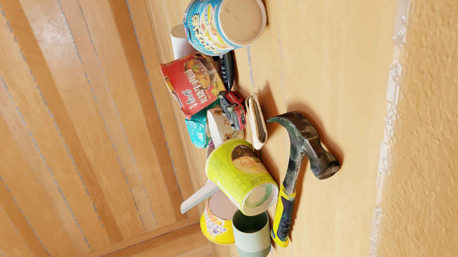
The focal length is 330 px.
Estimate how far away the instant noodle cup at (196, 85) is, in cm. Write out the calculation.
Edges: (183, 56), (204, 107)
True size ≈ 12.3 cm
Apparent size = sqrt((204 - 183)^2 + (107 - 56)^2) = 55 px
Depth = focal length * true size / apparent size = 330 * 12.3 / 55 = 73.8 cm
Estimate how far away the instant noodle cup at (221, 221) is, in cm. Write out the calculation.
Edges: (219, 190), (218, 244)
True size ≈ 15.1 cm
Apparent size = sqrt((219 - 218)^2 + (244 - 190)^2) = 54 px
Depth = focal length * true size / apparent size = 330 * 15.1 / 54 = 92.3 cm
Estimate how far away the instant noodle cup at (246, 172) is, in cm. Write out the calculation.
Edges: (216, 147), (272, 204)
True size ≈ 15.4 cm
Apparent size = sqrt((272 - 216)^2 + (204 - 147)^2) = 80 px
Depth = focal length * true size / apparent size = 330 * 15.4 / 80 = 63.5 cm
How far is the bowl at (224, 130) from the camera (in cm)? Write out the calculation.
Edges: (217, 107), (227, 140)
True size ≈ 7.8 cm
Apparent size = sqrt((227 - 217)^2 + (140 - 107)^2) = 34 px
Depth = focal length * true size / apparent size = 330 * 7.8 / 34 = 75.7 cm
